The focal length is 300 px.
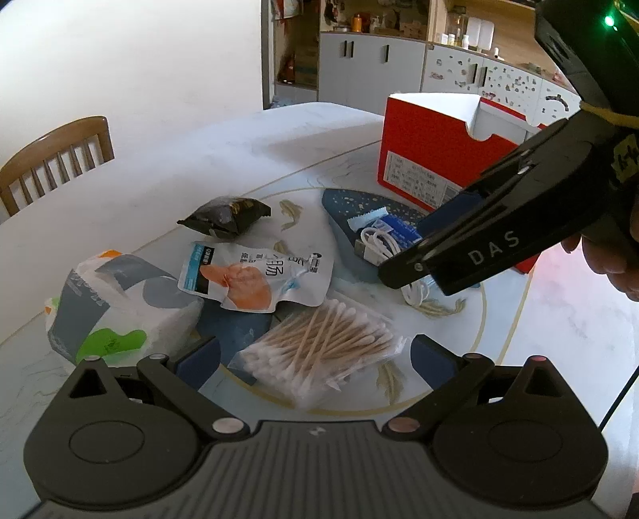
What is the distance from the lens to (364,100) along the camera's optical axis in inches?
82.86

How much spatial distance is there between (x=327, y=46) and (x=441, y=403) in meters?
2.731

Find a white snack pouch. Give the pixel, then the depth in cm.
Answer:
(255,271), 20.7 cm

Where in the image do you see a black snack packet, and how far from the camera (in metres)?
[226, 215], 0.232 metres

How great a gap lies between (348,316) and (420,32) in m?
2.346

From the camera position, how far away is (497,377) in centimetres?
7.9

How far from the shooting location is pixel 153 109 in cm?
89.2

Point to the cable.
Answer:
[380, 244]

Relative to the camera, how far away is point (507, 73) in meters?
1.251

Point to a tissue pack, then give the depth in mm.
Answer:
(116, 303), 150 mm

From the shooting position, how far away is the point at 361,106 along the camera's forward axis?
215.8 centimetres

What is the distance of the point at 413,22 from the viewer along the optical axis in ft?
5.166

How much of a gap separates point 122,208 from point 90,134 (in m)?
0.748

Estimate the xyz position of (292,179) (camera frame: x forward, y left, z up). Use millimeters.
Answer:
(345, 28, 106)

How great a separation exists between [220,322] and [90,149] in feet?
3.325

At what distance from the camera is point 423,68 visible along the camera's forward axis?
1.629m

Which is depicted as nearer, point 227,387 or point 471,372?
point 471,372

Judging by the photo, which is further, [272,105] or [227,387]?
[272,105]

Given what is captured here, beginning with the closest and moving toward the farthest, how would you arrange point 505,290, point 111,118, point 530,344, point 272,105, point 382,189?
point 530,344, point 505,290, point 382,189, point 111,118, point 272,105

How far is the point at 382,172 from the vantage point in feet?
1.075

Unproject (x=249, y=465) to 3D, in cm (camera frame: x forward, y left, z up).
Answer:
(4.7, 1.3, -3.8)
